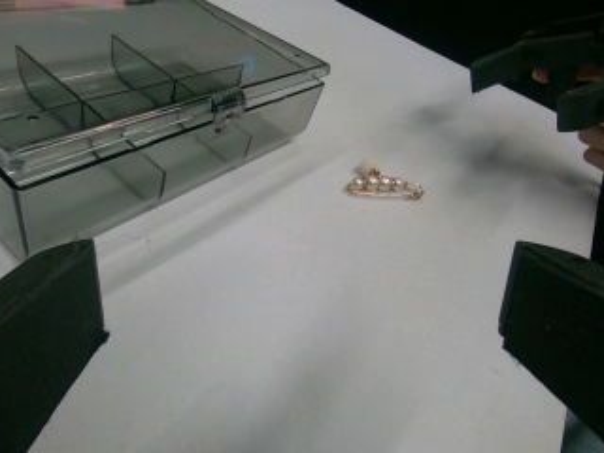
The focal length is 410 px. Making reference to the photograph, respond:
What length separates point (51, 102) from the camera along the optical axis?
208 mm

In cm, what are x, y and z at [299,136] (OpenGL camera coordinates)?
(-0.3, 6.2, -28.5)

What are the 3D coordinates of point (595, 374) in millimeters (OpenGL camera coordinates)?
(48, -25, -72)

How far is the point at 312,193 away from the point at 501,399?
138 millimetres

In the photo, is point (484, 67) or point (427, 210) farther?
point (484, 67)

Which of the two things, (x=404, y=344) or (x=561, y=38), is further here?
(x=561, y=38)

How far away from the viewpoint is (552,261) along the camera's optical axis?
79mm

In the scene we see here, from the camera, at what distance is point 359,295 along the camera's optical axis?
201mm

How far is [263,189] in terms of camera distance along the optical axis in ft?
0.758

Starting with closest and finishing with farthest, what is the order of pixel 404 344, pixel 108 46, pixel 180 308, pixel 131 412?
pixel 131 412 → pixel 180 308 → pixel 404 344 → pixel 108 46

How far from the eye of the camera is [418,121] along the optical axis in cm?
36.9

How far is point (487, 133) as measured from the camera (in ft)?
1.320

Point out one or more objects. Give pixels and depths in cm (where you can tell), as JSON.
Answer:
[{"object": "box", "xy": [89, 114]}, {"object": "pin", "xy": [384, 185], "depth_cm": 26.5}]

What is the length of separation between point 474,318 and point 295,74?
6.18 inches

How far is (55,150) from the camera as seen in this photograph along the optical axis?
0.123m

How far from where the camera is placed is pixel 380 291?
0.207 metres

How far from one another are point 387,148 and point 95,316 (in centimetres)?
27.0

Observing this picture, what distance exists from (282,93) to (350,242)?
87 millimetres
